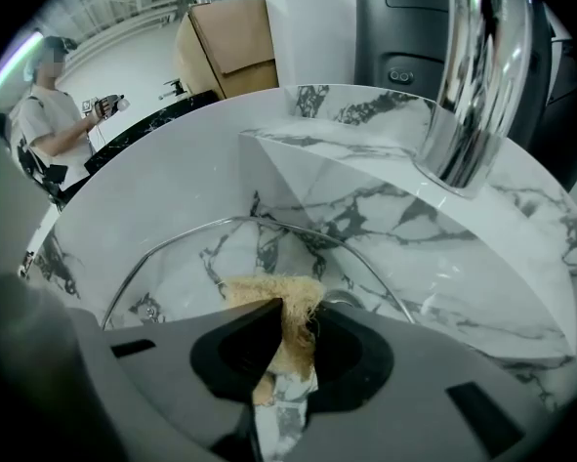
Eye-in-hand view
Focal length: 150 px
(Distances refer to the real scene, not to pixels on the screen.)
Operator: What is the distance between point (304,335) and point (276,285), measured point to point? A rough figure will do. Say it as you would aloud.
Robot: four centimetres
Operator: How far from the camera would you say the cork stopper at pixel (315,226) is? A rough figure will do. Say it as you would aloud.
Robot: not visible
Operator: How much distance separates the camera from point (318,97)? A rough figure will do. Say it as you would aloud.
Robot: thirteen centimetres
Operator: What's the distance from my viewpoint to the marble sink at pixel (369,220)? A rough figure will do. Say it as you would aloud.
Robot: nine centimetres
